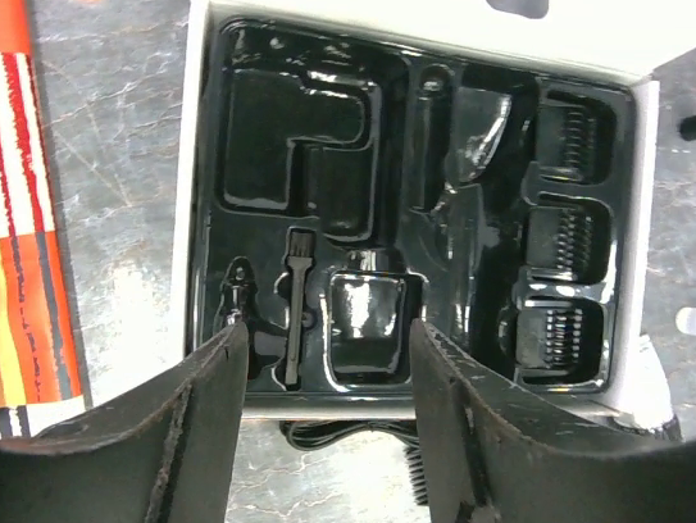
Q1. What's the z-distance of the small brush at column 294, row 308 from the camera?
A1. 26.3 centimetres

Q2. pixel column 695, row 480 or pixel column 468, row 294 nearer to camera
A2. Pixel column 695, row 480

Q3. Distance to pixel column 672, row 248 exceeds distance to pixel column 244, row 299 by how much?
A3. 13.3 centimetres

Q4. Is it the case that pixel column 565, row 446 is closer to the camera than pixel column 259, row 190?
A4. Yes

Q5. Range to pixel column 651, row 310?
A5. 38.8 centimetres

